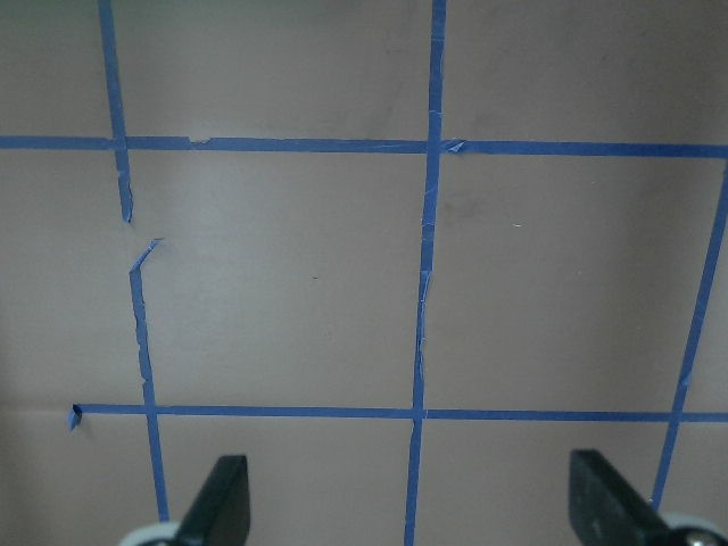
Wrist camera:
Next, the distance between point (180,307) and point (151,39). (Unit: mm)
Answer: 210 mm
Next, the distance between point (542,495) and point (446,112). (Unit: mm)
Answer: 370 mm
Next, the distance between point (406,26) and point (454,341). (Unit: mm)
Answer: 255 mm
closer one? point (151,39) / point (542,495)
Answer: Point (151,39)
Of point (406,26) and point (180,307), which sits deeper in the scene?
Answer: Point (180,307)
